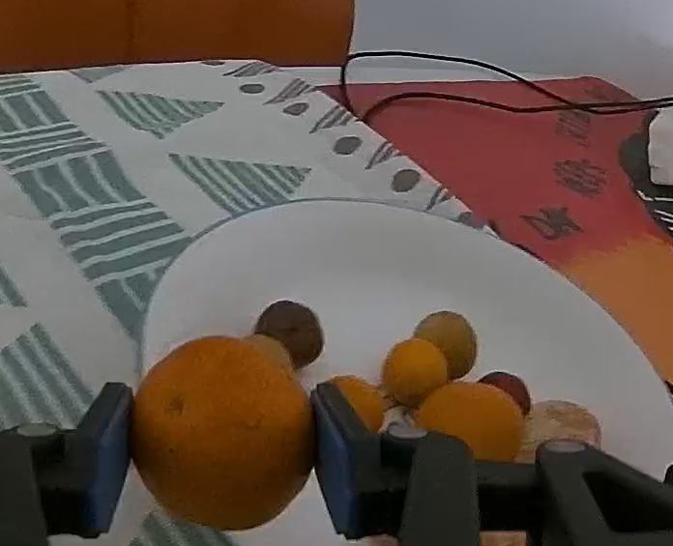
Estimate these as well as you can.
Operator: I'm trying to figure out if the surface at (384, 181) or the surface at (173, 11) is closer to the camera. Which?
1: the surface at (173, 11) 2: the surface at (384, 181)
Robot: 2
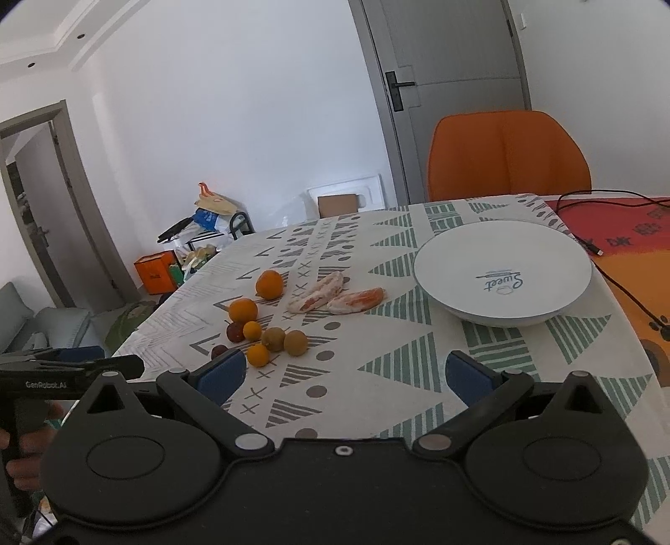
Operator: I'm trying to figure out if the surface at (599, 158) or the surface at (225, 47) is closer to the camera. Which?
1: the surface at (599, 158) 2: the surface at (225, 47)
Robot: 1
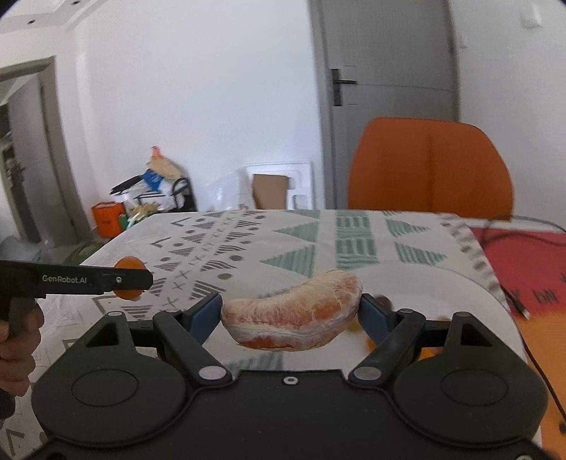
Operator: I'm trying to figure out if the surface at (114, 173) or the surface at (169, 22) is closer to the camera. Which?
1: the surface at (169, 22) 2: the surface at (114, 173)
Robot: 1
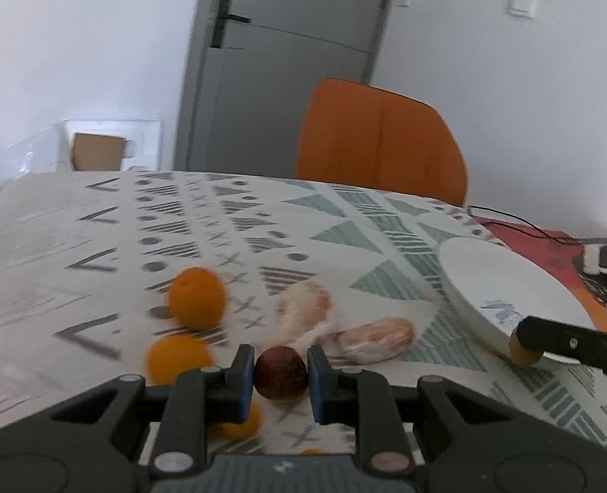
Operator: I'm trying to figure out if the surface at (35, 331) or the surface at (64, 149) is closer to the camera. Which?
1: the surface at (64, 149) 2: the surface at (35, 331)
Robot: 2
